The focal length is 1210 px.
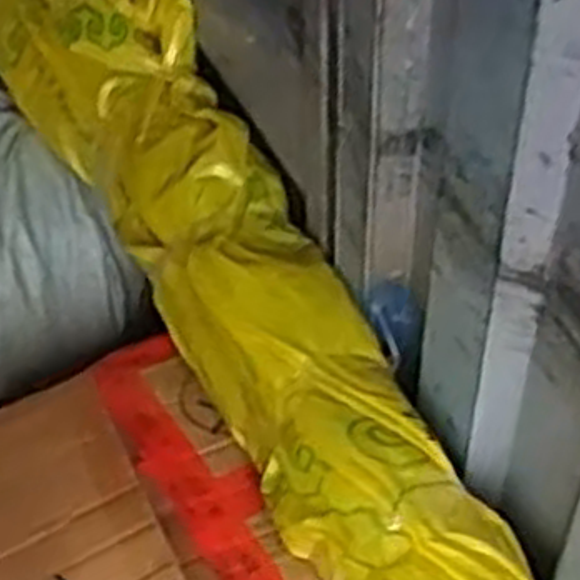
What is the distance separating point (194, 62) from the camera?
44.20 inches

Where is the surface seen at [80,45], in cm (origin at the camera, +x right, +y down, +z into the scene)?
(-19.2, -22.4, 113.2)

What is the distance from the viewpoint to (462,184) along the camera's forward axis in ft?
2.37

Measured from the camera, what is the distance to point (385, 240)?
0.90 meters

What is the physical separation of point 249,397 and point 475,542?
0.22 metres

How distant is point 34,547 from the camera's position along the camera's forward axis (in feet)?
3.13

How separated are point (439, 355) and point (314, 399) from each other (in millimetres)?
97

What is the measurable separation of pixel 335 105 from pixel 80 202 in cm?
44.9

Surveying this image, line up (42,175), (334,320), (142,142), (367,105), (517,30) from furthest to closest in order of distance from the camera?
(42,175)
(142,142)
(334,320)
(367,105)
(517,30)

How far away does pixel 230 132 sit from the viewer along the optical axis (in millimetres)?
1060

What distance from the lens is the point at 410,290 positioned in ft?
3.00

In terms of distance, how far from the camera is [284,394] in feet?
2.92

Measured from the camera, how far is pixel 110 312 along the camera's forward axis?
4.048 feet

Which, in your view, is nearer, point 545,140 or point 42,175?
point 545,140

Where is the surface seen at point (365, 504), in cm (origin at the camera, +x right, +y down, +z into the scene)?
(5.2, 14.5, 81.3)

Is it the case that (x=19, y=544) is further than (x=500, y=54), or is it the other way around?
(x=19, y=544)

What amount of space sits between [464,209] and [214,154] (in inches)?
13.75

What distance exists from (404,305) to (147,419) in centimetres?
24.5

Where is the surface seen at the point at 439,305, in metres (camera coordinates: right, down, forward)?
(0.103, 0.011, 0.832)

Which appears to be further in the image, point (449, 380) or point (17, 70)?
point (17, 70)

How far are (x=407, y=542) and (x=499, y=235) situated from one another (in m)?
0.22

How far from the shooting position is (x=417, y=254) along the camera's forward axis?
86.8 cm

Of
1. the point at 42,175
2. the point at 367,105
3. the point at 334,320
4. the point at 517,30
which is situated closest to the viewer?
the point at 517,30
